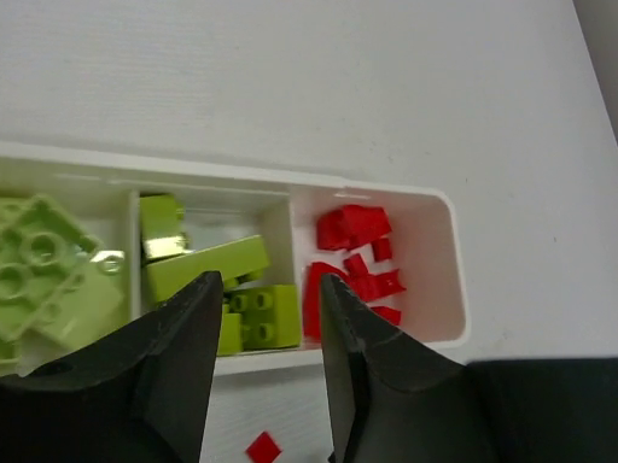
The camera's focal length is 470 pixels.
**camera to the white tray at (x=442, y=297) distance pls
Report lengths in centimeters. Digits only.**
30.8

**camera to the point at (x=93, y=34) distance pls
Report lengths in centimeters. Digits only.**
27.5

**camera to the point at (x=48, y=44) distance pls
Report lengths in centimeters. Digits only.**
26.1

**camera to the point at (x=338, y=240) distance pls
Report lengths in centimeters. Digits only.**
31.1

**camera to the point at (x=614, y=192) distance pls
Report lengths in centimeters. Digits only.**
55.0

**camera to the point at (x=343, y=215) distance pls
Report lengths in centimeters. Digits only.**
29.9

